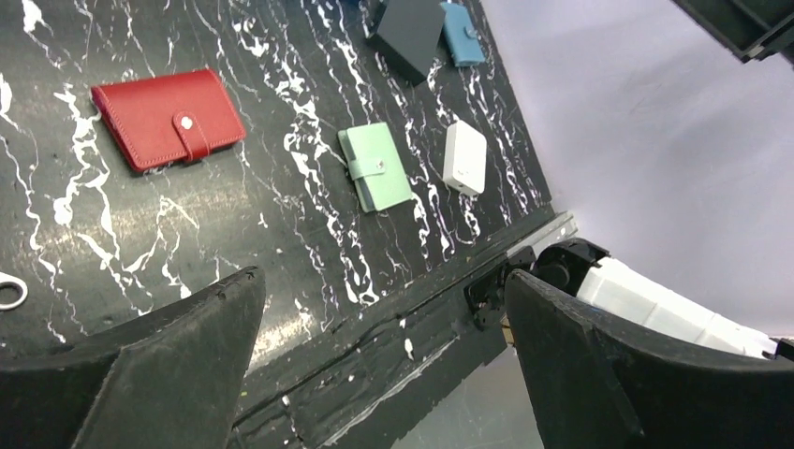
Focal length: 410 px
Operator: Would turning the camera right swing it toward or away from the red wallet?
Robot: Away from.
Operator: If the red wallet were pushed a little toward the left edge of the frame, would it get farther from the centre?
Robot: Yes.
